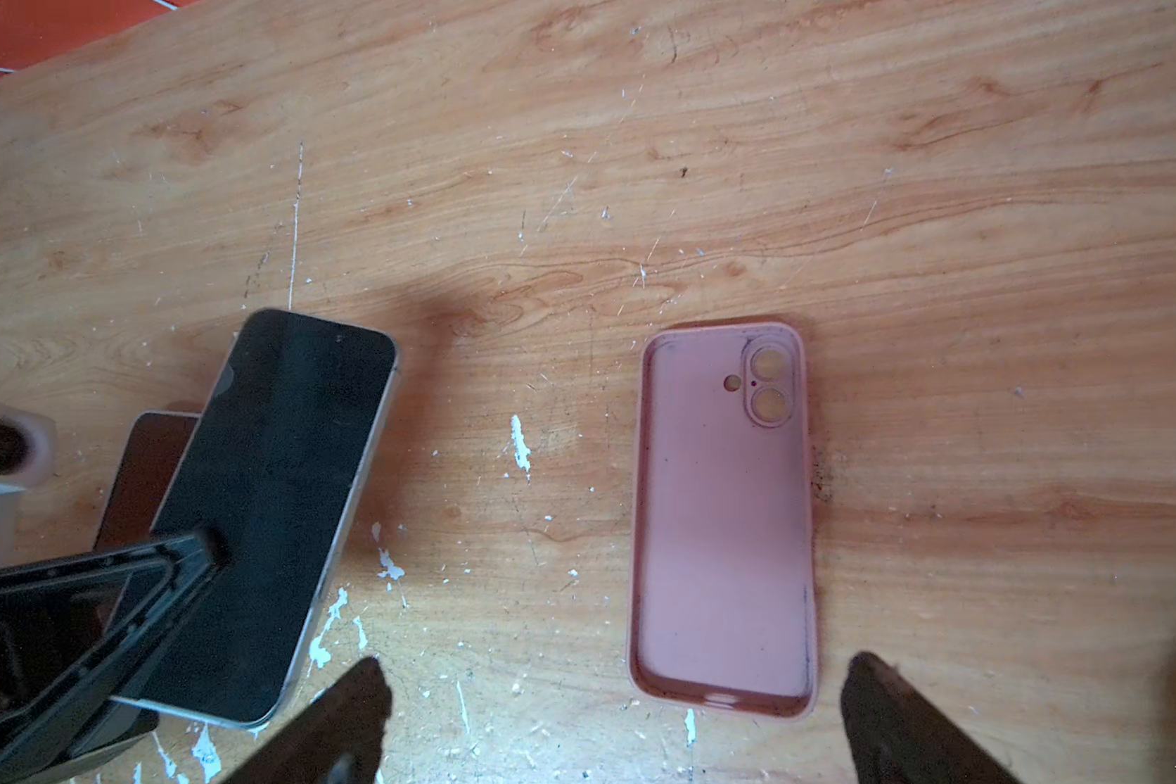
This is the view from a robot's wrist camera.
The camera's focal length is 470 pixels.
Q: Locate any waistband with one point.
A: I don't see the waistband anywhere in the frame.
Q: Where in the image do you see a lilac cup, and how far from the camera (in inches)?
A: There isn't a lilac cup in this view.
